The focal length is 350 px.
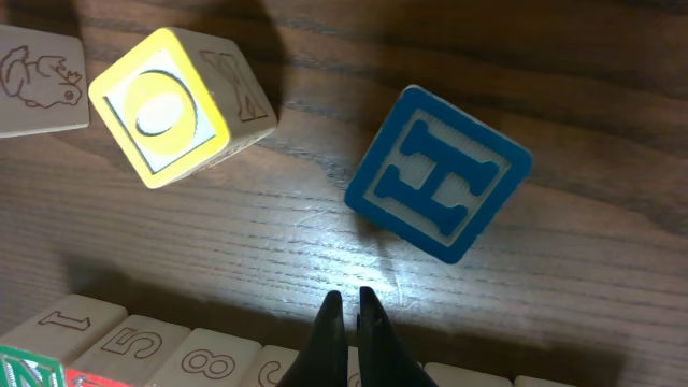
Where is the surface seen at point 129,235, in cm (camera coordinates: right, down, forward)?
(-8.2, 1.7, 13.5)

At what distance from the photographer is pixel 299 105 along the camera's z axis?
106 mm

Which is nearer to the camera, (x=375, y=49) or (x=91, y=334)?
(x=375, y=49)

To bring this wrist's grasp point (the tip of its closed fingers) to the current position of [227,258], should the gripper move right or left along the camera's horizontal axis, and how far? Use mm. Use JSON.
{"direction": "left", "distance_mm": 41}

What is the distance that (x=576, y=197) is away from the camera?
97mm

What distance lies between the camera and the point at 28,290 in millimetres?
156

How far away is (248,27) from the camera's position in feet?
0.336

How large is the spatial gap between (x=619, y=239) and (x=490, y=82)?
5.8 centimetres

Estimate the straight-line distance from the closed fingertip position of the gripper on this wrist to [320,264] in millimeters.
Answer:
28

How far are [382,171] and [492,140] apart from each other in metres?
0.023

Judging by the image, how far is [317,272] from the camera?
122 mm

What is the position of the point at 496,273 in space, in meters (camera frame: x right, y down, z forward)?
(0.048, 0.025, 0.108)

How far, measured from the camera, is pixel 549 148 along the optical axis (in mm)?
95

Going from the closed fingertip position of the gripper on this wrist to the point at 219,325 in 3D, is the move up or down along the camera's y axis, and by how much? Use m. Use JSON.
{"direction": "down", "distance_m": 0.018}

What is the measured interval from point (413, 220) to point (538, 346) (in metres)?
0.074

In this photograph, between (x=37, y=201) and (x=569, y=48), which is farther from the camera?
(x=37, y=201)

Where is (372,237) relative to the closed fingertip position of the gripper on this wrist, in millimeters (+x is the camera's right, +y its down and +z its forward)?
(11, -20, 19)

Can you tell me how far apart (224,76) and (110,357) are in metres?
0.109

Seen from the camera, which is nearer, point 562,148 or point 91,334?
point 562,148

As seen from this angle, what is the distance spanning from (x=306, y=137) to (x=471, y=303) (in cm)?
7.5

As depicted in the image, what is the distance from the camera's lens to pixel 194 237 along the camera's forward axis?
0.128 m

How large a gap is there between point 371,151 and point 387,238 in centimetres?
4.5

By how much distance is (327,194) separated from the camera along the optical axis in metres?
0.112

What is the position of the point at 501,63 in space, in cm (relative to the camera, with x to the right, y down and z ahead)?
(4.3, -3.4, 9.2)

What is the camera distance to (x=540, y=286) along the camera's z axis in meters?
0.107
